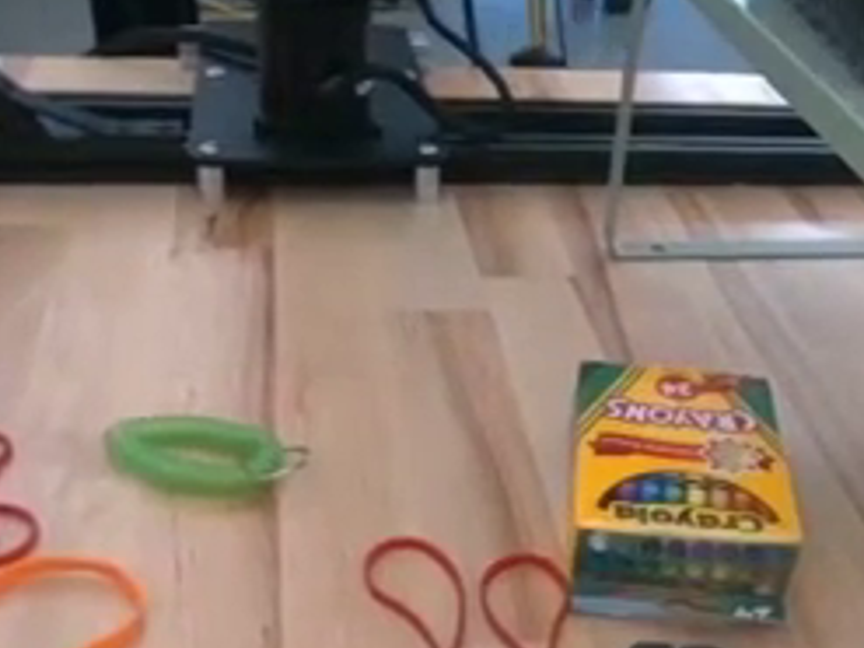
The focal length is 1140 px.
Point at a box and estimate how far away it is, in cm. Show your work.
Position in the image: (683, 492)
Edge pixels: (571, 486), (791, 496)
Size in the image = √((791 - 571)² + (496 - 486)²) = 220 px
Physical size ≈ 7.4 cm
Distance from the camera = focal length × physical size / size in the image = 1140 × 7.4 / 220 = 38.3 cm
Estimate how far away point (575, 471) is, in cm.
38.4
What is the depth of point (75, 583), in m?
0.35
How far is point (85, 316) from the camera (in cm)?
46.9
